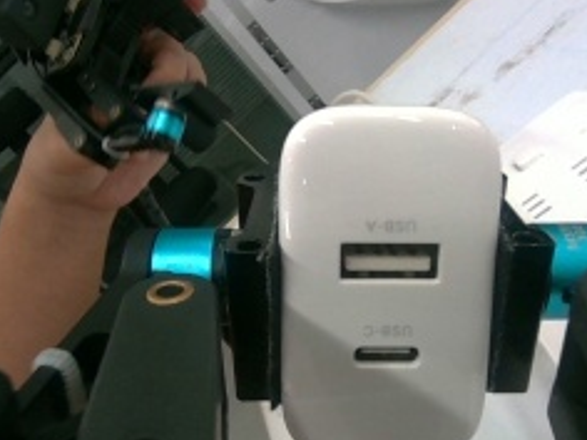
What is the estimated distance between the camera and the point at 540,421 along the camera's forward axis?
0.189 metres

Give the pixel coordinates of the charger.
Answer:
[386,346]

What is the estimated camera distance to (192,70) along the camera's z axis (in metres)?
0.305

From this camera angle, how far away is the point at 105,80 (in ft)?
0.856

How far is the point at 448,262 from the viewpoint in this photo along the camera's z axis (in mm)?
84

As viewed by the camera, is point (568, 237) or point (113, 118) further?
point (113, 118)

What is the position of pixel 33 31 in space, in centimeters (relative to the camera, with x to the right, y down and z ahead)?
(-12.3, -9.0, 26.5)

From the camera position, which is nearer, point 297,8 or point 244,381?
point 244,381

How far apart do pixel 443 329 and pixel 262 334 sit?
29 mm

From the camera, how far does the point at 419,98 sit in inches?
18.92

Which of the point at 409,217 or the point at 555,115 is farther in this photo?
the point at 555,115

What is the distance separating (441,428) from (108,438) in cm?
5.7

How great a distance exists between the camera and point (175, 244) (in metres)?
0.091

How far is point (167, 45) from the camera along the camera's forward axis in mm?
296

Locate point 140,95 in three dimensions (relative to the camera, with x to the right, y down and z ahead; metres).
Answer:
(-0.067, -0.055, 0.245)

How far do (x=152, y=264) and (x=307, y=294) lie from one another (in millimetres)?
25

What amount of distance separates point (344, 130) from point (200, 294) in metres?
0.032

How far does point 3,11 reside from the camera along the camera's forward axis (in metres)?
0.251
